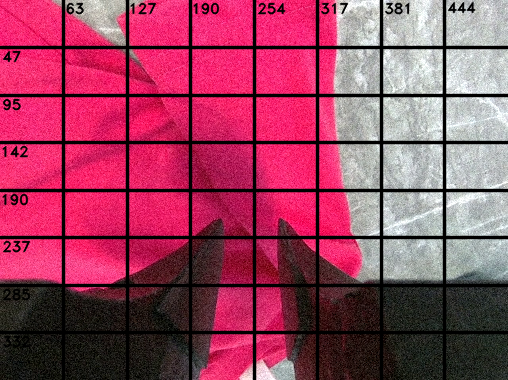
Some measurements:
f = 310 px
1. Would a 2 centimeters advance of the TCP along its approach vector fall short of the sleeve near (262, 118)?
yes
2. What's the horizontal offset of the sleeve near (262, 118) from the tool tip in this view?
right 0.6 centimeters
